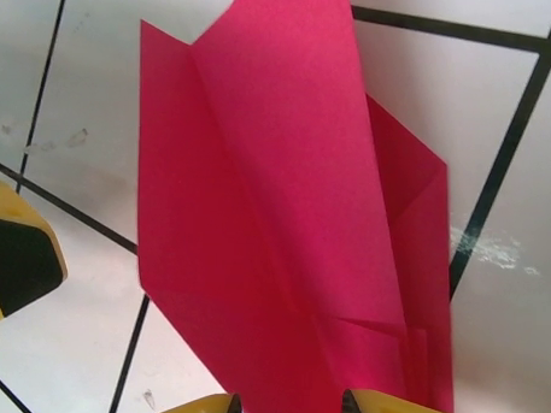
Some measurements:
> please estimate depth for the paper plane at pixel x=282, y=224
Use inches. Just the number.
5.5
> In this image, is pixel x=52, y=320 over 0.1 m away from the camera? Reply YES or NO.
YES
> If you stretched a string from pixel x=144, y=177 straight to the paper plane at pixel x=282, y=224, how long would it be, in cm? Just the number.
4.1
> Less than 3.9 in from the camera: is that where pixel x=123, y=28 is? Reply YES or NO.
NO
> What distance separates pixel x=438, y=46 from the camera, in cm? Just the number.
13.0
